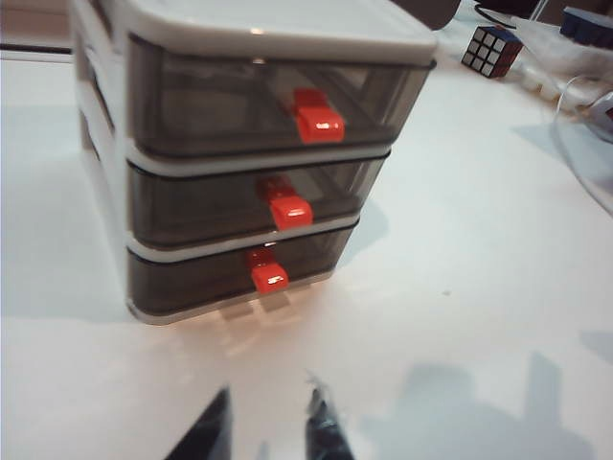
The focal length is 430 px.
Does the surface at x=455, y=438 lie beyond 100 millimeters of the camera? -> yep
Please tell me the depth of the surface at x=179, y=281 as seen from the camera. No need to be exact. -> The surface at x=179, y=281 lies at roughly 226 millimeters from the camera.
Can you tell how much farther the camera is from the surface at x=25, y=97 than from the surface at x=263, y=411? No need to be exact. -> In this image, the surface at x=25, y=97 is behind the surface at x=263, y=411 by roughly 141 millimeters.
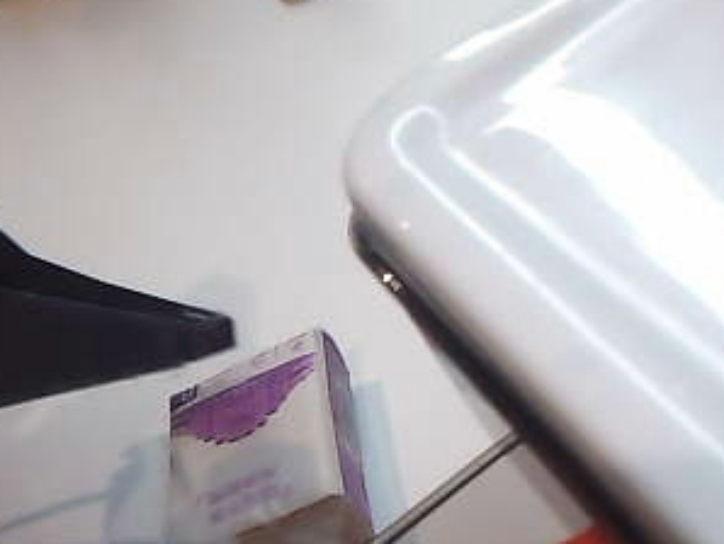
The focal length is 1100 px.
Does the surface at x=596, y=78 lie beyond 60 millimeters of the camera? -> yep
Please tell me the depth of the surface at x=506, y=54 as seen from the camera. No need to be exact. -> The surface at x=506, y=54 lies at roughly 144 millimeters from the camera.
Can you tell how much farther the camera is from the surface at x=628, y=241 than from the surface at x=717, y=489? No need to be exact. -> In this image, the surface at x=628, y=241 is behind the surface at x=717, y=489 by roughly 26 millimeters.
